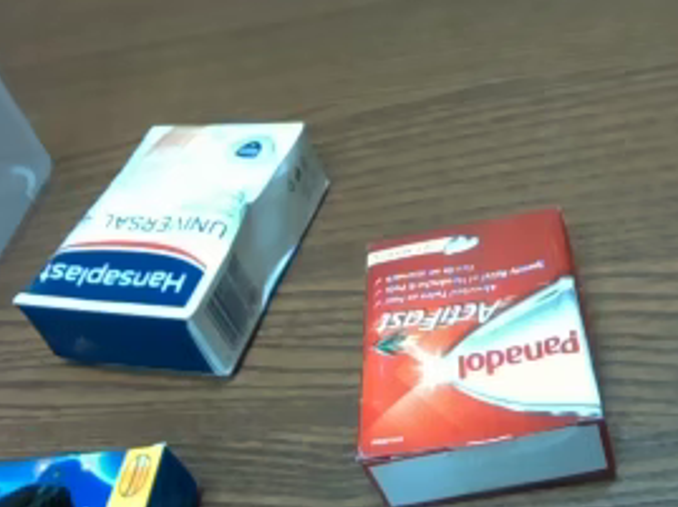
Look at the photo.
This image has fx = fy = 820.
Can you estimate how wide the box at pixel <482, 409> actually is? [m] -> about 0.067 m
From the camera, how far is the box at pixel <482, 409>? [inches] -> about 9.1 in
